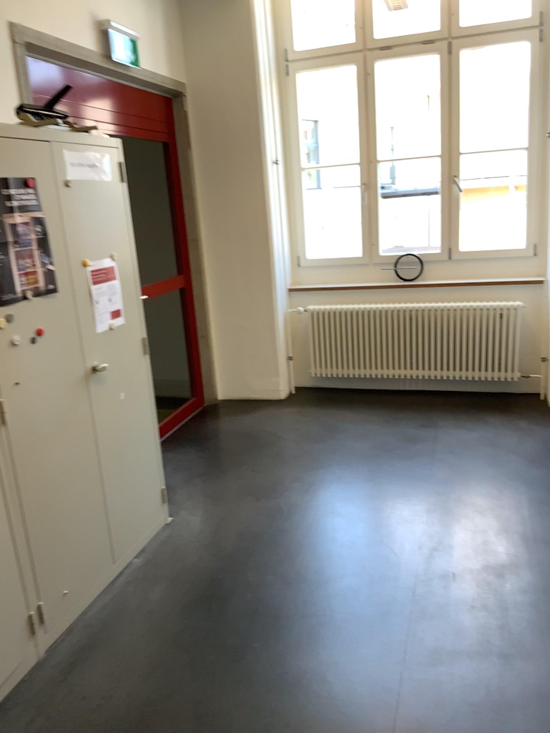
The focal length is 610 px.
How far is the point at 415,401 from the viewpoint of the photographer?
4695 millimetres

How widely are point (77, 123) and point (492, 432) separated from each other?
3144 millimetres

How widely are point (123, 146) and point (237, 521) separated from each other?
2835 mm

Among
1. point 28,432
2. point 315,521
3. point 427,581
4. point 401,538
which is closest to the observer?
point 28,432

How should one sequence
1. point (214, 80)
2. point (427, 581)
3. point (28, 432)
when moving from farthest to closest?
1. point (214, 80)
2. point (427, 581)
3. point (28, 432)

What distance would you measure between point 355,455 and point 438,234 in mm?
2069

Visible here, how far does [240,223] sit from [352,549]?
2779 millimetres

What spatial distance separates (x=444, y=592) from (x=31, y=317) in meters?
1.92

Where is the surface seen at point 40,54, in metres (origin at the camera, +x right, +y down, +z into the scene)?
(-1.15, -1.49, 3.00)

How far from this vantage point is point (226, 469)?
12.2 ft

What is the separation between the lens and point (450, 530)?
2.90 m

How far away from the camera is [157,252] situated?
4977 millimetres

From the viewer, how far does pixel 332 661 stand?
2.13 m

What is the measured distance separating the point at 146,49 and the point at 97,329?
2.32 metres

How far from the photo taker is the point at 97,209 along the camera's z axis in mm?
2598

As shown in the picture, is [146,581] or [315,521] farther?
[315,521]

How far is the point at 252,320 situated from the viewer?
4.89 meters

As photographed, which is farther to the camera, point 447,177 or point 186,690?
point 447,177

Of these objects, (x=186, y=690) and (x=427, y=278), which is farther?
(x=427, y=278)

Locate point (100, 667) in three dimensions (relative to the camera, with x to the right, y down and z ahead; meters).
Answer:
(-0.62, 1.10, 2.19)

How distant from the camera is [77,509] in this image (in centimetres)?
251

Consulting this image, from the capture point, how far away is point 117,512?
282 centimetres

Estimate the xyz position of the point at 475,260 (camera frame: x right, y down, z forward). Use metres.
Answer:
(1.54, -0.75, 4.67)
